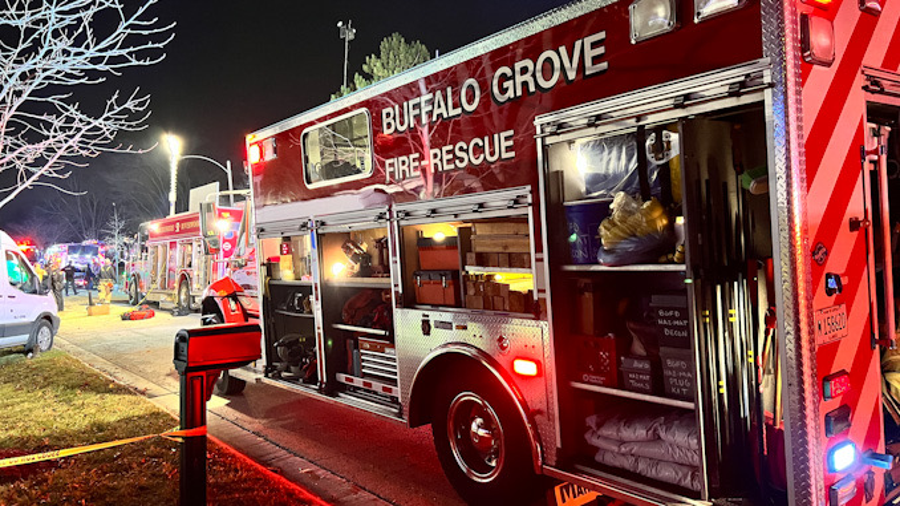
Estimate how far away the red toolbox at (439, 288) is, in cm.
474.2
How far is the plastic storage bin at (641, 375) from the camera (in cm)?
349.8
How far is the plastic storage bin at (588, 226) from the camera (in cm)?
370.5
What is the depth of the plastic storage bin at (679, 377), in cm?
332.4
